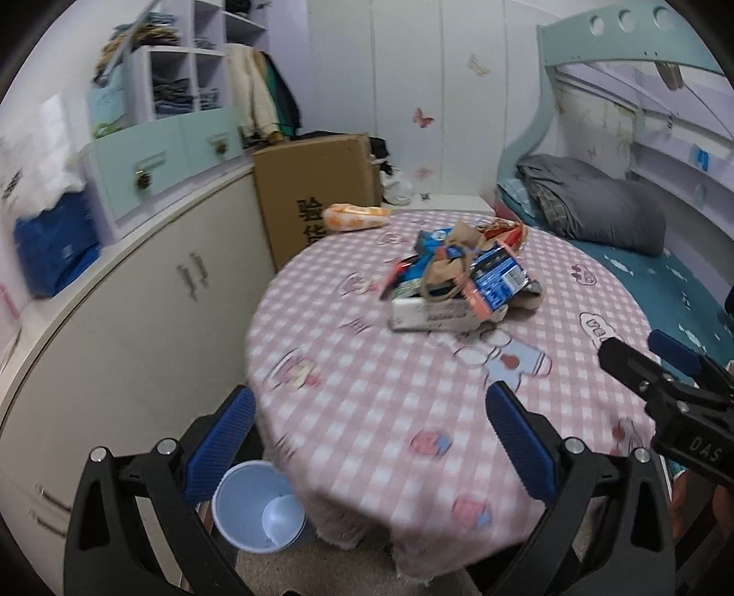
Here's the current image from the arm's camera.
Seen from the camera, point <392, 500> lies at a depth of 16.6 centimetres.
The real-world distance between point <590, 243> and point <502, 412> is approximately 143.3 centimetres.
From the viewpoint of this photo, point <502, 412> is 9.4 centimetres away.
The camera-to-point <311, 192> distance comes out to 104.4 centimetres.
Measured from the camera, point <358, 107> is 137.4 centimetres away.
